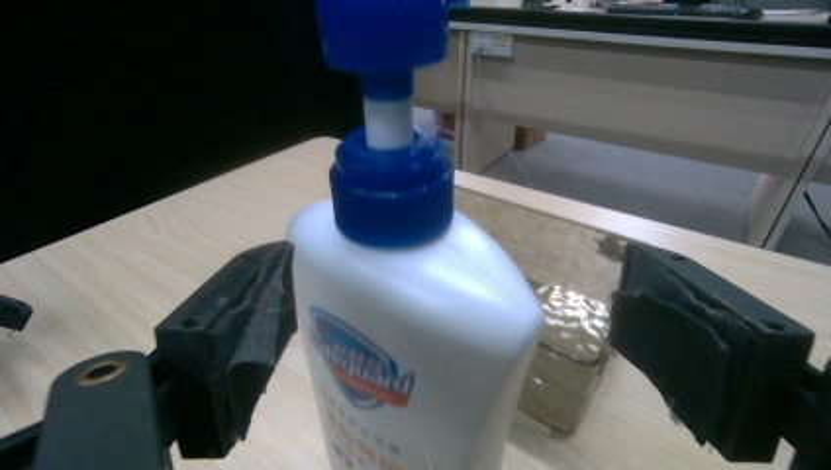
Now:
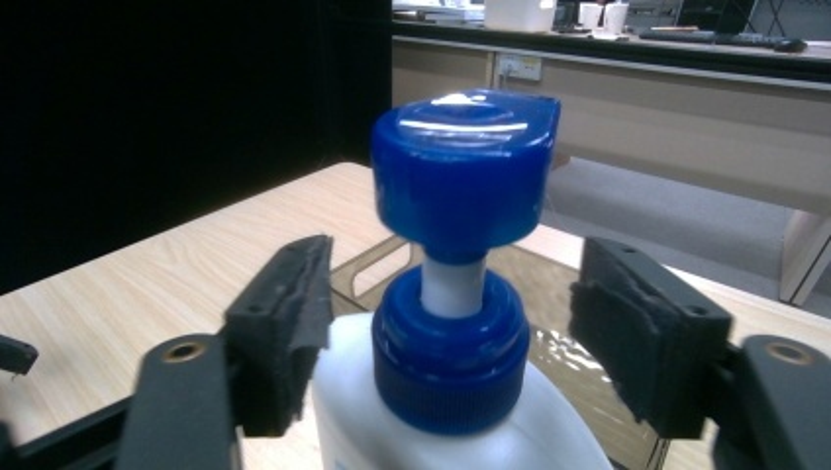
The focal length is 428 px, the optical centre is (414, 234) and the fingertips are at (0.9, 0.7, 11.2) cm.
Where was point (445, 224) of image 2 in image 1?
[371, 50]
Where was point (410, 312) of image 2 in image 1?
[357, 147]
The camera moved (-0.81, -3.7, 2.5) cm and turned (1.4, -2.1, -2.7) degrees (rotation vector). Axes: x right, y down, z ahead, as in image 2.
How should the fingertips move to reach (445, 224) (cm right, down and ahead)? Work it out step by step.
In image 1: (371, 50)
Lens distortion: small
Corrected for the turn = (371, 50) rotated by (-1.4, 2.1, 2.7) degrees = (395, 61)
Disparity in y = 61 - 224 = -163 px
Pixels from centre = 61 - 234 = -173 px
Depth = (focal length * move down - pixels from centre * move ahead) / disparity = (428 * (-3.7) - (-173) * 2.5) / (-163) = (-1583.6 - (-432.5)) / (-163) = -1151.1 / (-163) = 7.1 cm
Right of the camera = (x - centre x) * depth / focal length = (445 - 414) * 7.1 / 428 = 0.5 cm
Down from the camera = (y - centre y) * depth / focal length = (224 - 234) * 7.1 / 428 = -0.2 cm
From the fingertips = (right, down, depth) - fingertips = (0.5, -0.2, 7.1) - (0.9, 0.7, 11.2) = (-0.4, -0.9, -4.1) cm
Between the fingers? no
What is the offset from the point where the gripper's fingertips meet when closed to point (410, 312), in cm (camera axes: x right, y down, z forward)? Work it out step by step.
In image 1: (357, 147)
Lens distortion: small
Corrected for the turn = (357, 147) rotated by (-1.4, 2.1, 2.7) degrees = (377, 156)
Disparity in y = 156 - 312 = -156 px
Pixels from centre = 156 - 234 = -78 px
Depth = (focal length * move down - pixels from centre * move ahead) / disparity = (428 * (-3.7) - (-78) * 2.5) / (-156) = (-1583.6 - (-195)) / (-156) = -1388.6 / (-156) = 8.9 cm
Right of the camera = (x - centre x) * depth / focal length = (410 - 414) * 8.9 / 428 = -0.1 cm
Down from the camera = (y - centre y) * depth / focal length = (312 - 234) * 8.9 / 428 = 1.6 cm
From the fingertips = (right, down, depth) - fingertips = (-0.1, 1.6, 8.9) - (0.9, 0.7, 11.2) = (-1.0, 0.9, -2.3) cm
Between the fingers? maybe
